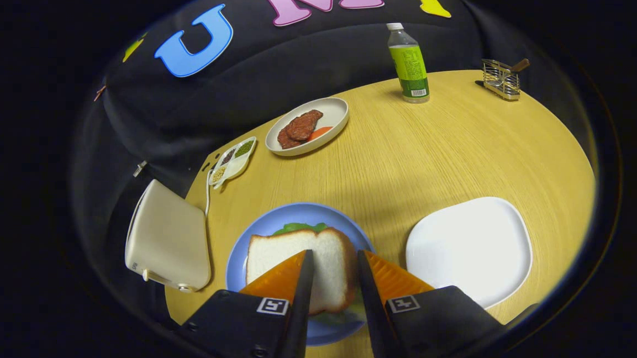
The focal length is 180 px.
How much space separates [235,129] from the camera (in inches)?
24.66

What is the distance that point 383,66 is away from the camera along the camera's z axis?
17.00 inches

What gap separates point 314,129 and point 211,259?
373mm

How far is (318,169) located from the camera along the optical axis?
29.9cm

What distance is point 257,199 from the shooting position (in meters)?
0.316

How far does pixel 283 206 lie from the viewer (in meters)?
0.231

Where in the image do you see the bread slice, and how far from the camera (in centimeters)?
[330,272], 13.4 centimeters

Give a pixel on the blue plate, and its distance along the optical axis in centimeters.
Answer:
[264,226], 23.5 centimeters

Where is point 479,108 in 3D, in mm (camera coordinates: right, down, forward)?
(306, -164, 216)

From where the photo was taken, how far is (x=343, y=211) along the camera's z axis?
0.223m

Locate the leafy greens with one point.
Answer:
(298, 227)

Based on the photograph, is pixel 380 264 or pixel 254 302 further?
pixel 380 264

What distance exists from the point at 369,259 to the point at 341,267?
0.089 feet

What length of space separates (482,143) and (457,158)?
0.058 m

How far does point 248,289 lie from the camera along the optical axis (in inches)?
3.31

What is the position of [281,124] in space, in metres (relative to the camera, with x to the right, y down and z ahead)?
(-0.098, -0.161, 0.445)

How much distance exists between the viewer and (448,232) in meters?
0.135

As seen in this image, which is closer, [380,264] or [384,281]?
[384,281]

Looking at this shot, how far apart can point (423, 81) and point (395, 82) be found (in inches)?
7.62

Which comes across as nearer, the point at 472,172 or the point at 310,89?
the point at 472,172
